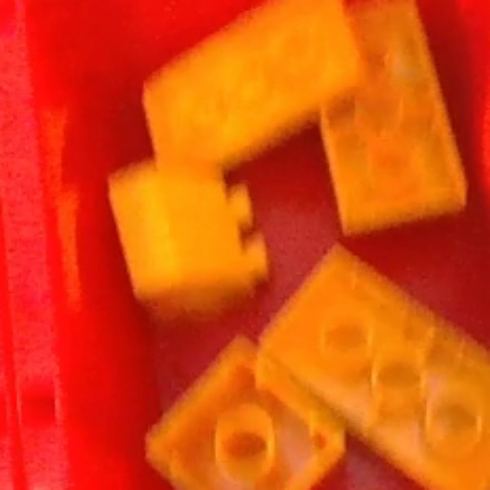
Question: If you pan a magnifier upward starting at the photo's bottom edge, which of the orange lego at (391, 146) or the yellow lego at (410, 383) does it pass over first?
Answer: the yellow lego

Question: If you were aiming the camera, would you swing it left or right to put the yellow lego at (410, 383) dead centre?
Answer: right

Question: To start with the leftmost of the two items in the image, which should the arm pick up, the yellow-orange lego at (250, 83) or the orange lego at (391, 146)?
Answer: the yellow-orange lego

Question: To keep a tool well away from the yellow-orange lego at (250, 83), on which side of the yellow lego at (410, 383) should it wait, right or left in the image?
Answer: right

